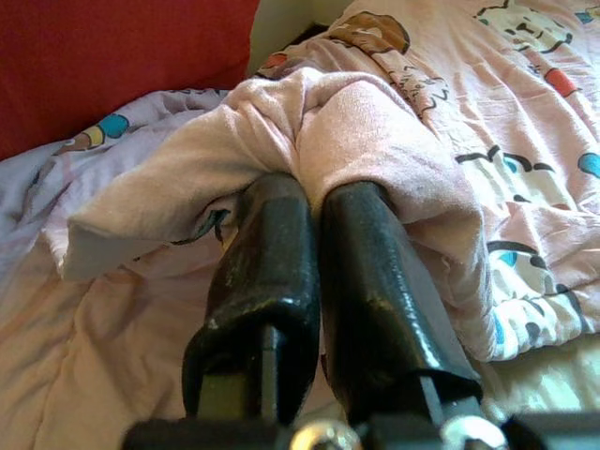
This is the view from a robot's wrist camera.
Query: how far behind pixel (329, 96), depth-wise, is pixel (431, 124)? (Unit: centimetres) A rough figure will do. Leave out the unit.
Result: 42
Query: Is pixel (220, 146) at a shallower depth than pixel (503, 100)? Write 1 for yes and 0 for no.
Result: 1
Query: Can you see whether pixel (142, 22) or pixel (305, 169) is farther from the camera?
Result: pixel (142, 22)
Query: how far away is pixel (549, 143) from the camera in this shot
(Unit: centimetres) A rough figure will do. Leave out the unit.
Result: 51
